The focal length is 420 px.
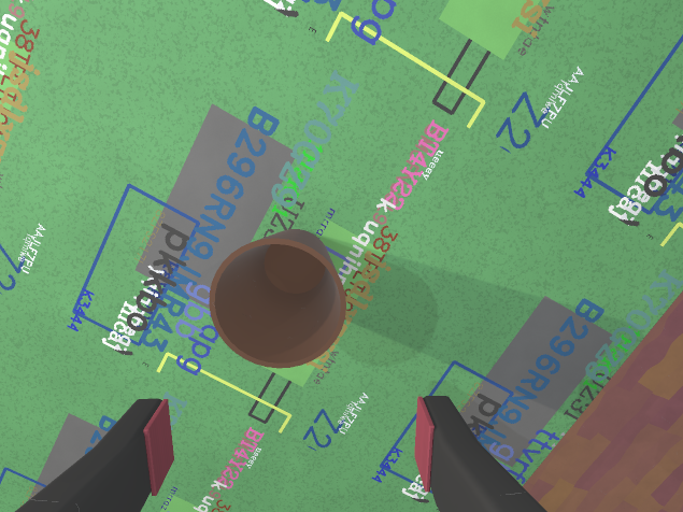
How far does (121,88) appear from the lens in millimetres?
276

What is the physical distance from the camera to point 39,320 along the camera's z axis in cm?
31.5

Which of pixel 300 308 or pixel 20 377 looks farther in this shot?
pixel 20 377

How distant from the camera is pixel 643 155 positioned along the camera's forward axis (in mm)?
288

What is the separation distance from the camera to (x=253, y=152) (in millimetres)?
286

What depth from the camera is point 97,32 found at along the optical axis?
26.8 centimetres

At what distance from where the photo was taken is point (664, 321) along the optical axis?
3.533 ft

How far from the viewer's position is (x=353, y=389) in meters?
0.33

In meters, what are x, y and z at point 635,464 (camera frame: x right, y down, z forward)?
(0.812, 0.577, 1.176)

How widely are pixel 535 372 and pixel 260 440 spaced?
0.22 m

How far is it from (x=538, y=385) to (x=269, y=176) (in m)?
0.26

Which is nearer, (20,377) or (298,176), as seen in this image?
(298,176)

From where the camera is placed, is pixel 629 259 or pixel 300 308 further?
pixel 629 259

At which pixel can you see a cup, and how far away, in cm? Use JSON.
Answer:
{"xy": [279, 300], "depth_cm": 29.0}

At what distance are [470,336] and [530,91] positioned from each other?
0.572 feet

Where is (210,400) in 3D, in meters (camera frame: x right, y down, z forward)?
(-0.105, 0.116, 0.331)

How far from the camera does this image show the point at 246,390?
1.079ft

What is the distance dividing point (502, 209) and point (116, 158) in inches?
10.65
